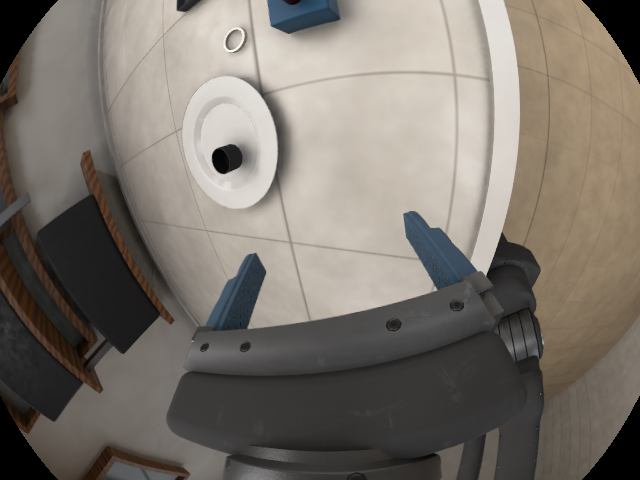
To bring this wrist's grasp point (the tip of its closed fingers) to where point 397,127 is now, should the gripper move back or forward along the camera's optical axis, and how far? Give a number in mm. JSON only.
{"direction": "forward", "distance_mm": 100}

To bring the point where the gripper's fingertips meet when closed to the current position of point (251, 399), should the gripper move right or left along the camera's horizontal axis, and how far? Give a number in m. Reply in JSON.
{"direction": "left", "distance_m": 0.027}

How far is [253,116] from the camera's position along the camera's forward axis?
1.011ft

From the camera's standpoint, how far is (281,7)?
6.36 inches

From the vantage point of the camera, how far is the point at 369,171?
0.307 m

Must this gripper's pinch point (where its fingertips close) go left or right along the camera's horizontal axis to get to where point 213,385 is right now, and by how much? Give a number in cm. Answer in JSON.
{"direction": "left", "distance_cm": 4.2}

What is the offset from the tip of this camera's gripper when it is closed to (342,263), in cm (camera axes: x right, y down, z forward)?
(3.8, 4.4, 27.3)

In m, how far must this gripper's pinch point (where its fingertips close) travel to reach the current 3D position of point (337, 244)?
0.254

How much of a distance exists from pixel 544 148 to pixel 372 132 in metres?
1.316

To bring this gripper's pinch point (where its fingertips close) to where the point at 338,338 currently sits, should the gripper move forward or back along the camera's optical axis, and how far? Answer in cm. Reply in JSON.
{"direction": "back", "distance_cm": 9.5}

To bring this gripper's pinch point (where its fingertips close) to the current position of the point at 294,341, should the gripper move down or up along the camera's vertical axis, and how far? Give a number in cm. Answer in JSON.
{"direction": "down", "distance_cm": 2.9}

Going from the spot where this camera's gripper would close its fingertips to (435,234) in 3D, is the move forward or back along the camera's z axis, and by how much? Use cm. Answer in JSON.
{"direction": "back", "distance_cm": 4.8}

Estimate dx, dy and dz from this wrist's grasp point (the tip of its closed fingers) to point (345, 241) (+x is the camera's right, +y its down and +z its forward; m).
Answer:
(0.040, -0.001, 0.241)

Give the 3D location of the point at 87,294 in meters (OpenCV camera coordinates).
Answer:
(-0.999, 0.234, 0.504)

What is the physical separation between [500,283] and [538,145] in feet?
3.603

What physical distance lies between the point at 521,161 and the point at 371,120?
3.999 feet

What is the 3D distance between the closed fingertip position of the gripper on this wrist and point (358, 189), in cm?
20.2

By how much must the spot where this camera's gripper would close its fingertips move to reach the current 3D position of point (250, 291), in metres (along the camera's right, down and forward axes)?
(-0.053, 0.031, -0.020)

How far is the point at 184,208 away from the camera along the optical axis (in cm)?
56.7

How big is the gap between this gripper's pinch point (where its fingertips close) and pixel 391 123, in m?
0.214
